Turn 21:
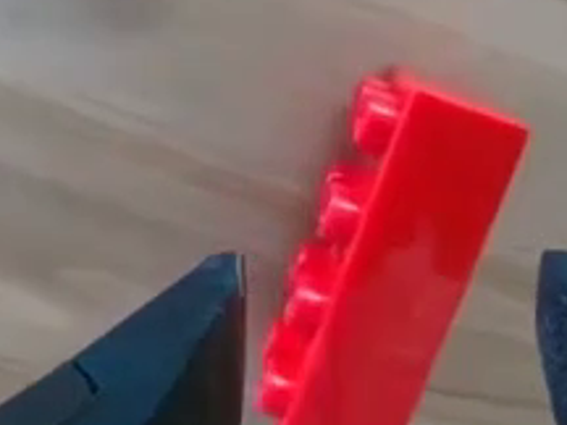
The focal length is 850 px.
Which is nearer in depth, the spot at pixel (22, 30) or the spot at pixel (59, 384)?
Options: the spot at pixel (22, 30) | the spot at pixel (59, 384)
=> the spot at pixel (59, 384)
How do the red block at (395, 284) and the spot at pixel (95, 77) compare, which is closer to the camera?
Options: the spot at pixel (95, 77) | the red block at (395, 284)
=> the red block at (395, 284)
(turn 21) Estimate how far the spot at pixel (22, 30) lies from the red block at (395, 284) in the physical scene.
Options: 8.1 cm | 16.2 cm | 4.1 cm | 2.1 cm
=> 8.1 cm
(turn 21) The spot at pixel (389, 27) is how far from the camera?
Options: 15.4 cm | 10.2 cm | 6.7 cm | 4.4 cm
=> 15.4 cm
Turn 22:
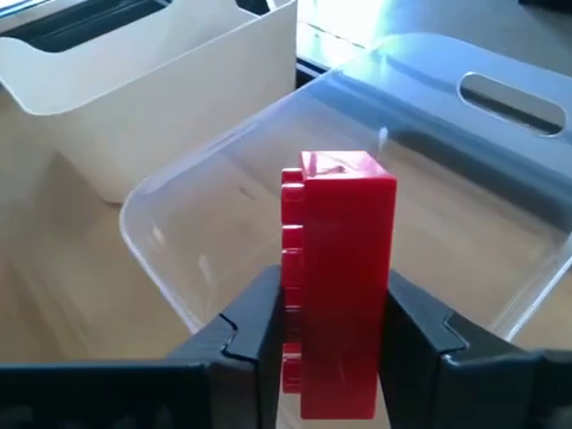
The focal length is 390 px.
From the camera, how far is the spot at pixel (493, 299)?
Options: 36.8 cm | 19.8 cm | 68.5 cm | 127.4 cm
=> 19.8 cm
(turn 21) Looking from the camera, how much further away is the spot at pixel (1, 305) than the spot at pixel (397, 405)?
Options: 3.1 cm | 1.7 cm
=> 3.1 cm
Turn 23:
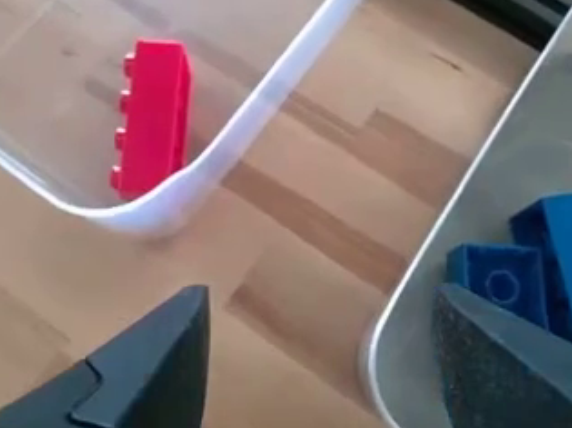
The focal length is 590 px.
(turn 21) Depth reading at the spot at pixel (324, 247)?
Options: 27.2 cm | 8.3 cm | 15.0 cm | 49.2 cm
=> 15.0 cm
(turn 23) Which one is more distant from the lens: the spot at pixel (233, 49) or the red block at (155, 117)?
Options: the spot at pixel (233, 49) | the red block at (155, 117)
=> the spot at pixel (233, 49)
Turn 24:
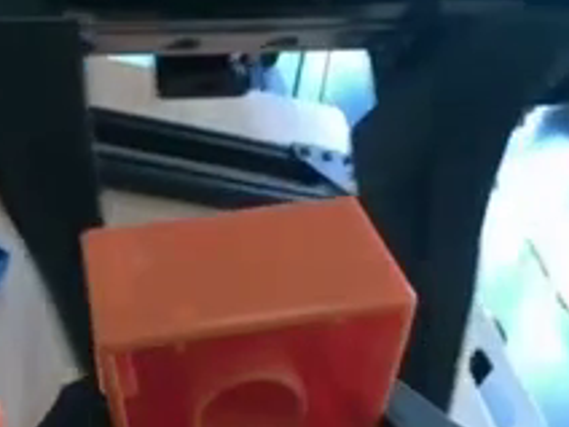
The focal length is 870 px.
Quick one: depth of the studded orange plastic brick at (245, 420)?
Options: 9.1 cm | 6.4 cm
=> 9.1 cm
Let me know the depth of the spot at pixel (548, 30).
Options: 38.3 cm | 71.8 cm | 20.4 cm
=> 20.4 cm
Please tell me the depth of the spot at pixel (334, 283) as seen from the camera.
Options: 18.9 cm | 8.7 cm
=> 8.7 cm
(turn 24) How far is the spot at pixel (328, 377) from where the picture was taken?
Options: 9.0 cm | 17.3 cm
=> 9.0 cm
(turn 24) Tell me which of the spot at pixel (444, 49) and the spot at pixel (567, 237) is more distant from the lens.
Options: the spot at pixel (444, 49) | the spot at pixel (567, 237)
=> the spot at pixel (567, 237)
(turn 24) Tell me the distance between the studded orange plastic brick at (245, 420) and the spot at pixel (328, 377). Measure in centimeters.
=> 1.0 cm
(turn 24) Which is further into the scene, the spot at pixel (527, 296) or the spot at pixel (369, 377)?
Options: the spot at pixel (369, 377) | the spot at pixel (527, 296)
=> the spot at pixel (527, 296)
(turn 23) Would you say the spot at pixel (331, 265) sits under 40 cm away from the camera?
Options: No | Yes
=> Yes
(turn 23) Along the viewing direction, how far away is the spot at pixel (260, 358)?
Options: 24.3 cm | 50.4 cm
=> 24.3 cm
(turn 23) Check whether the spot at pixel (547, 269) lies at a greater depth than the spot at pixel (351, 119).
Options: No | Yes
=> No
